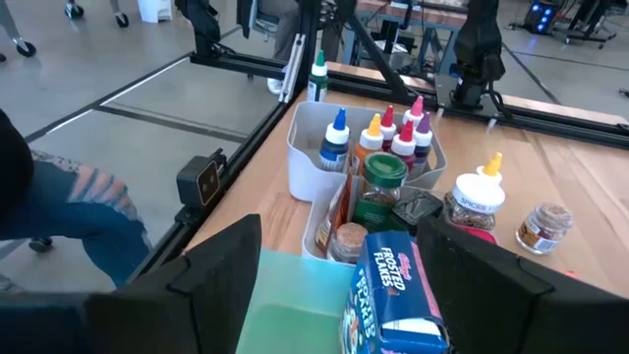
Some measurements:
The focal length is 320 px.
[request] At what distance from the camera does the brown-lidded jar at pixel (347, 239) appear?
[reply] approximately 298 mm
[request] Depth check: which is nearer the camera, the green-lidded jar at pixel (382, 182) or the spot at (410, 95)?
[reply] the green-lidded jar at pixel (382, 182)
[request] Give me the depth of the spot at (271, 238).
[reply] approximately 370 mm
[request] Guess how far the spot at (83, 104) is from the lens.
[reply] approximately 2172 mm
